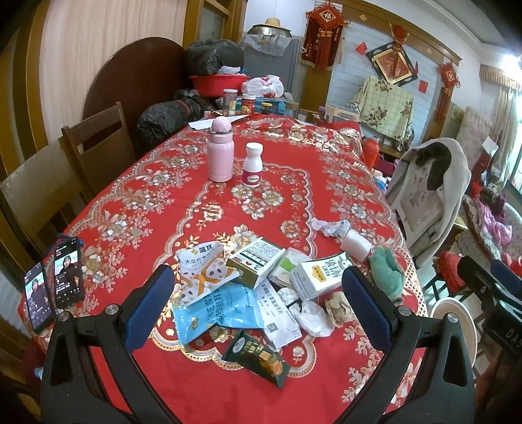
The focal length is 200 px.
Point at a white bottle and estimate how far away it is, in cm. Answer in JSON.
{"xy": [253, 165], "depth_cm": 47.5}
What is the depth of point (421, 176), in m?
0.77
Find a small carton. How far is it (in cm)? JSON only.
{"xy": [256, 259], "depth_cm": 27.9}
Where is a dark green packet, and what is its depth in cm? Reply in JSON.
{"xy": [245, 351], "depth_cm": 20.3}
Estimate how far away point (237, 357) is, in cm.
20.1
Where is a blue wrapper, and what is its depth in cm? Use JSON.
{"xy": [231, 307], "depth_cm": 23.6}
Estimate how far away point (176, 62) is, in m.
1.11
